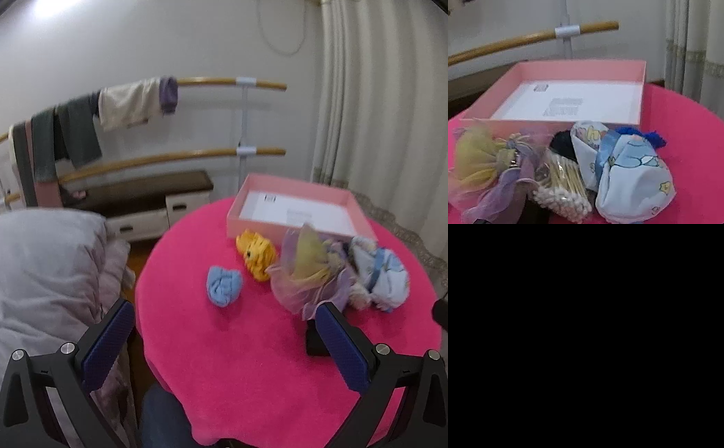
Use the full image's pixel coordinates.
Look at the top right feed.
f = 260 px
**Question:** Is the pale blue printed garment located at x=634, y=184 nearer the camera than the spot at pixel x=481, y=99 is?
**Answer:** Yes

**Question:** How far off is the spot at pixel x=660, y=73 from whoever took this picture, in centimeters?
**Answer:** 208.0 centimeters

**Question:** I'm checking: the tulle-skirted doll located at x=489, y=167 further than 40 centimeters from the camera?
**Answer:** No

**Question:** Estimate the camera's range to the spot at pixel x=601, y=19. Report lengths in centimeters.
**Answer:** 171.4 centimeters

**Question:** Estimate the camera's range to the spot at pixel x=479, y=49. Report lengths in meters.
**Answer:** 1.245 meters

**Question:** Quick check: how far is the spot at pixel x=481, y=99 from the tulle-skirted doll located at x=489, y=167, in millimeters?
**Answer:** 243 millimeters

